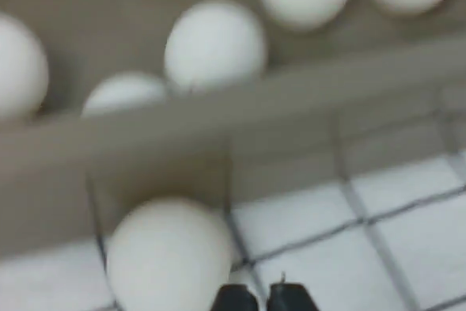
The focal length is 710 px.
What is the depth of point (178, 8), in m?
0.322
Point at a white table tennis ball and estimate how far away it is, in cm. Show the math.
Pixel: (170, 242)
Edges: (107, 262), (231, 262)
Apparent span = 231 − 107 = 124 px
Actual span ≈ 4.1 cm
Distance from the camera = focal length × actual span / apparent span = 710 × 4.1 / 124 = 23.5 cm
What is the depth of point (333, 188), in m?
0.276
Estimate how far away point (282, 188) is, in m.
0.264
